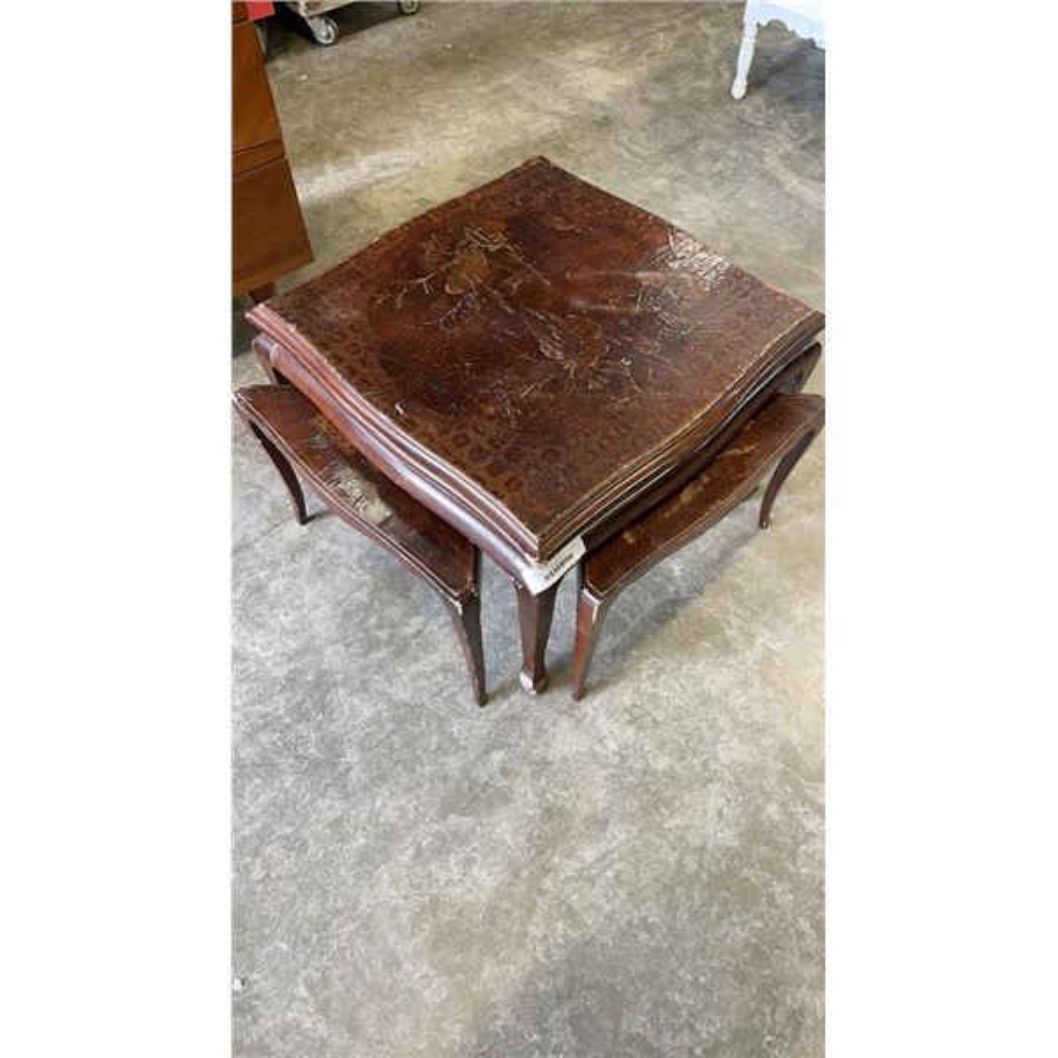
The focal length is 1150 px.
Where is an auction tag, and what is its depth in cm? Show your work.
Location: (552, 566)
Edges: (526, 586), (582, 545)
Apparent size = √((582 − 526)² + (586 − 545)²) = 69 px
True size ≈ 8.1 cm
Distance = focal length × true size / apparent size = 1150 × 8.1 / 69 = 135.0 cm
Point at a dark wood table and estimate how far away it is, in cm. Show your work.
Location: (540, 365)
Edges: (260, 355), (810, 371)
Apparent size = √((810 − 260)² + (371 − 355)²) = 550 px
True size ≈ 69.4 cm
Distance = focal length × true size / apparent size = 1150 × 69.4 / 550 = 145.1 cm
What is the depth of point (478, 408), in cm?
138.9
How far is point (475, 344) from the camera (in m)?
1.448
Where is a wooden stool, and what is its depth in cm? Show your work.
Location: (371, 506)
Edges: (247, 387), (484, 704)
Apparent size = √((484 − 247)² + (704 − 387)²) = 396 px
True size ≈ 50.9 cm
Distance = focal length × true size / apparent size = 1150 × 50.9 / 396 = 147.8 cm
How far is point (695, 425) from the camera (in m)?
1.396
